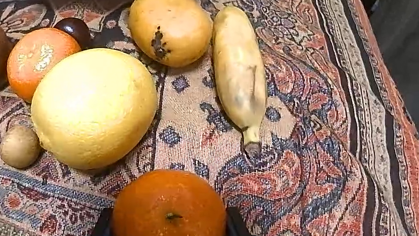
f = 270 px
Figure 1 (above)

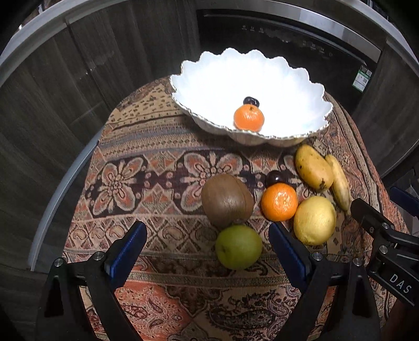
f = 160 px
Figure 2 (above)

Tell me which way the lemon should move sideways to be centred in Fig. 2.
Left

